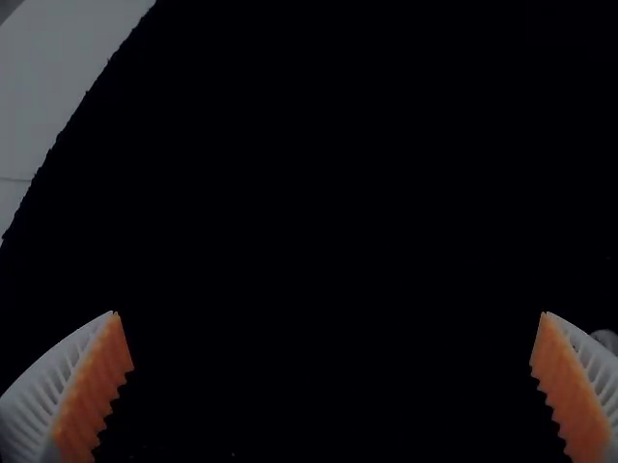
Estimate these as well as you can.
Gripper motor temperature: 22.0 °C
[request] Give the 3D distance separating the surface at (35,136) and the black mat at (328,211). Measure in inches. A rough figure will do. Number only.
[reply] 8
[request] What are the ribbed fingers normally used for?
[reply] They are used for gripping and holding objects.
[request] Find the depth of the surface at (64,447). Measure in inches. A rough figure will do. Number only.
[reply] 3
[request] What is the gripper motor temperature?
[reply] The gripper motor temperature is 22.0 °C.
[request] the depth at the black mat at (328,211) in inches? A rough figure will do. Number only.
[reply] 10
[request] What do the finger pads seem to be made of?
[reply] Soft rubber or flexible plastic.
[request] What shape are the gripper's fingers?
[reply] They are tapered, narrowing to a point at the tips.
